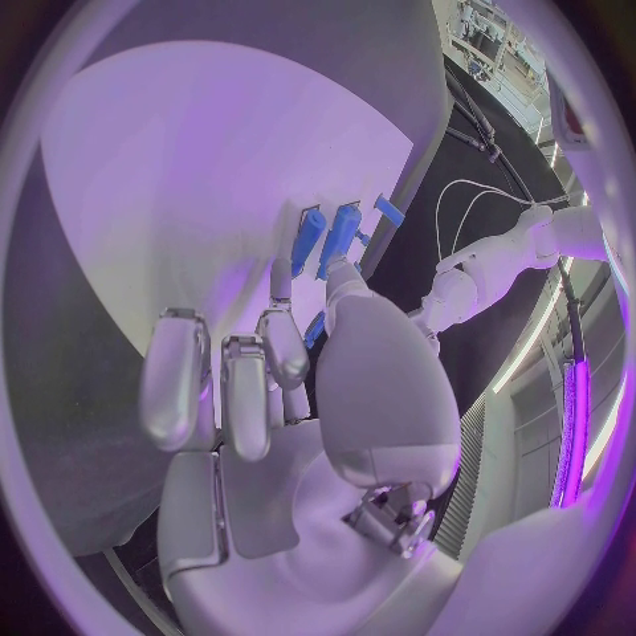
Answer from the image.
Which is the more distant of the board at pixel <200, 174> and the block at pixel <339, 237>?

block

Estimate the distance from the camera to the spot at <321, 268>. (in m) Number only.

0.168

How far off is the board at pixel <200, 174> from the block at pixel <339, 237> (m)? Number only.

0.111

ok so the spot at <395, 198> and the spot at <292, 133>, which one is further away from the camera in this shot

spot at <395, 198>

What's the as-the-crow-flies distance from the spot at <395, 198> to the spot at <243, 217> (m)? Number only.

0.385

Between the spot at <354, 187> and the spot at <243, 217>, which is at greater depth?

spot at <354, 187>

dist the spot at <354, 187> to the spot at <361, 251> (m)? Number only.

0.174

